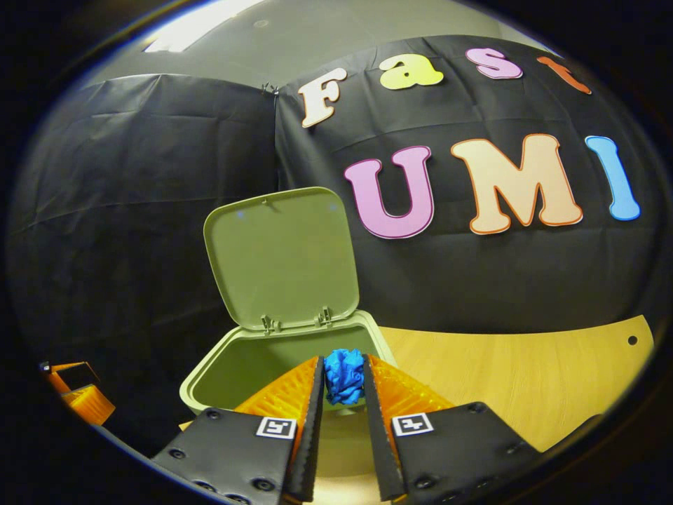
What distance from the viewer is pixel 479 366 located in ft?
1.257

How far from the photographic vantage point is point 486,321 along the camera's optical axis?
538mm

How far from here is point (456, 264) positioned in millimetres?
593

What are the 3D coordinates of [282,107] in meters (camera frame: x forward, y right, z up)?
(1.019, -0.287, 0.916)

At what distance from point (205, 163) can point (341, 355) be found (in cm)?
98.7

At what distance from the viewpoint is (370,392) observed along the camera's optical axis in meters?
0.095

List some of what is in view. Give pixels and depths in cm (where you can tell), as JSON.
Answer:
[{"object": "raised lid", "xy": [282, 256]}, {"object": "wooden table", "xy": [524, 379]}, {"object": "bin", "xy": [229, 372]}, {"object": "blue crumpled paper", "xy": [343, 375], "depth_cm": 12.5}]

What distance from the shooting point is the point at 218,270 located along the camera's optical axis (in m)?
0.290

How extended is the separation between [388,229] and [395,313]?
12.54 inches

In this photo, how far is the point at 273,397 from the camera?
8.8 cm

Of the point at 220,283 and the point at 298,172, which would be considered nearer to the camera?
the point at 220,283

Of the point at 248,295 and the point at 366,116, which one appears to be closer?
the point at 248,295

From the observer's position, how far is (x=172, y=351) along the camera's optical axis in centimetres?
73.9

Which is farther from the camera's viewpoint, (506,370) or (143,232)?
(143,232)

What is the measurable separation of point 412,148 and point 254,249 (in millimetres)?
607

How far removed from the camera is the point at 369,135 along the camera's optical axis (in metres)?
0.725

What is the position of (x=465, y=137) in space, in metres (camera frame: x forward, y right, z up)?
(0.518, 0.368, 0.388)

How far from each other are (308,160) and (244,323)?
84.9 cm
